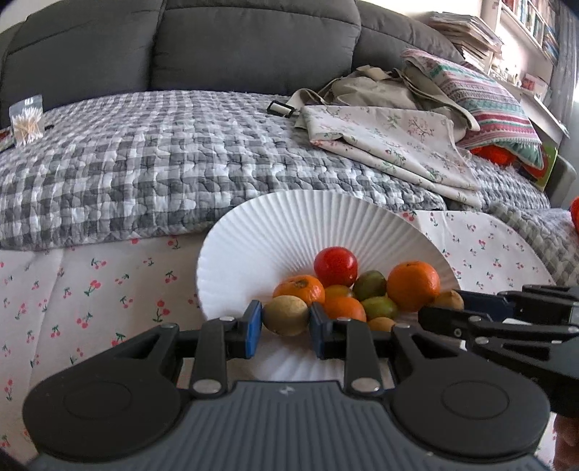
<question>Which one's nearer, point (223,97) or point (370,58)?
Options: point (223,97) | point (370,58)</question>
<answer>point (223,97)</answer>
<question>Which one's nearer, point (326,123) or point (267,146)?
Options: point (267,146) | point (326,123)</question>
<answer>point (267,146)</answer>
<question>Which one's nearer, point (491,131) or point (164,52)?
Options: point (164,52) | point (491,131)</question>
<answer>point (491,131)</answer>
